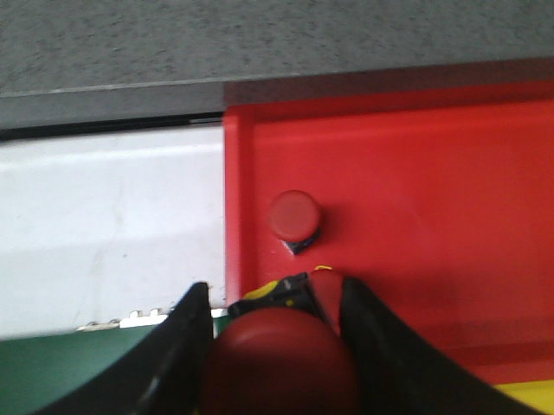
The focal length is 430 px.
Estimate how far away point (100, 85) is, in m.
0.319
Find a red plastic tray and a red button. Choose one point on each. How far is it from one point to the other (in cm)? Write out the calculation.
Red plastic tray: at (431, 181), depth ≈ 37.9 cm
Red button: at (295, 213), depth ≈ 30.1 cm
Gap in the image plane ≈ 12.7 cm
Depth gap = 37.9 − 30.1 = 7.8 cm
Total distance = √(gap in the image plane² + depth gap²) = √(12.7² + 7.8²) = 14.9 cm
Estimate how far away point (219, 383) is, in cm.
9.0
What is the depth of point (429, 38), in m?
0.321
